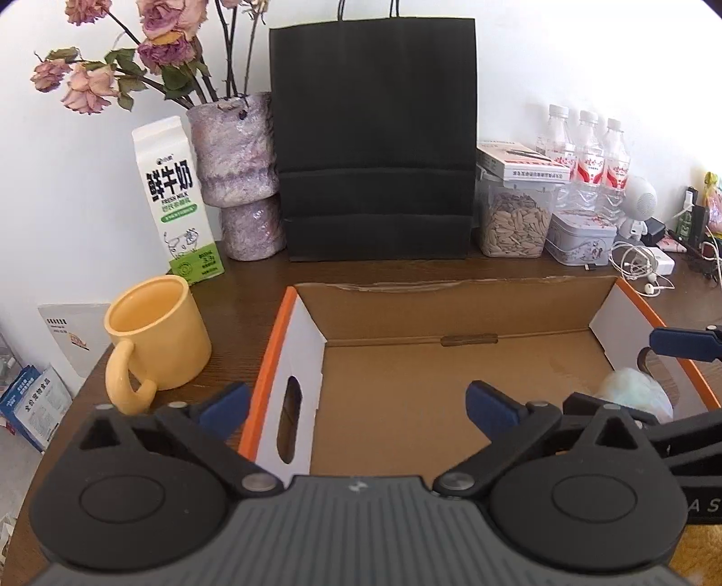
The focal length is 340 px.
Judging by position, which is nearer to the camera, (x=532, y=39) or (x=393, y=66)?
(x=393, y=66)

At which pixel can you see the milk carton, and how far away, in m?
(174,203), 0.375 m

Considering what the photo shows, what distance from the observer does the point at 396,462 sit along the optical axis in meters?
0.222

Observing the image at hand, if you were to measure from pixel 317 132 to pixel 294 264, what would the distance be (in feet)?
0.609

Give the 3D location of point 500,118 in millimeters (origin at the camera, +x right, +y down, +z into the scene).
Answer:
(222, -287, 439)

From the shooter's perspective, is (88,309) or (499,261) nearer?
(499,261)

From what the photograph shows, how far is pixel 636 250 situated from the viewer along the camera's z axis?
0.408 metres

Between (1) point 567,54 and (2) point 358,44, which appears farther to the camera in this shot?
(1) point 567,54

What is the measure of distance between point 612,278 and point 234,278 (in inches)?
18.28

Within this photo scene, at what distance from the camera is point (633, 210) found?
0.441 metres

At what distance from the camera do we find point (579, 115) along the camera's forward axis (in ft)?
1.315

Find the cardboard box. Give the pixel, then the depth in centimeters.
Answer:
[406, 383], 28.0 centimeters

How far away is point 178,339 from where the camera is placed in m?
0.272

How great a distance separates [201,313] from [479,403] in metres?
0.359

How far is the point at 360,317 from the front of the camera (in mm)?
305

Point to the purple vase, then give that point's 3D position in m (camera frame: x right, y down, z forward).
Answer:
(239,180), at (-0.156, -0.158, 0.403)

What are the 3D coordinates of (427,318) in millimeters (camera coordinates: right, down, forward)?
(62, 16, 305)

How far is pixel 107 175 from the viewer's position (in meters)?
0.509

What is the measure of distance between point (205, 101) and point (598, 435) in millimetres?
476

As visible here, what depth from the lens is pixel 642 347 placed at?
226mm
